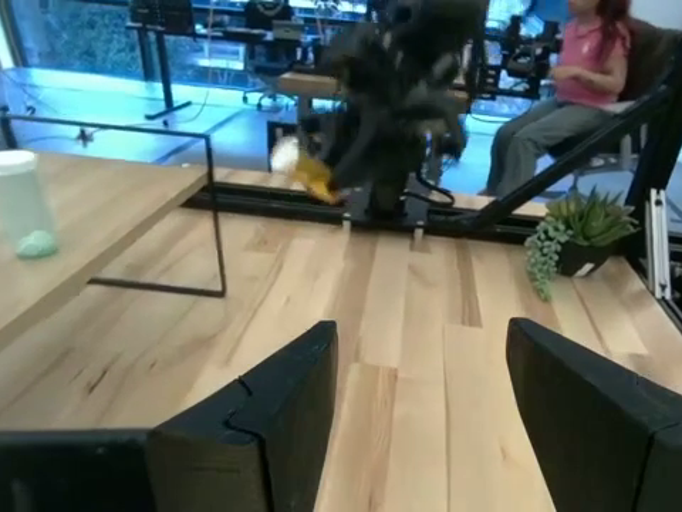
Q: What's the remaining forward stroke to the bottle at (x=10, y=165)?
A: approx. 169 millimeters
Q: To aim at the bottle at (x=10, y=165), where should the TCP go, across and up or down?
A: 225 millimeters left, 17 millimeters up
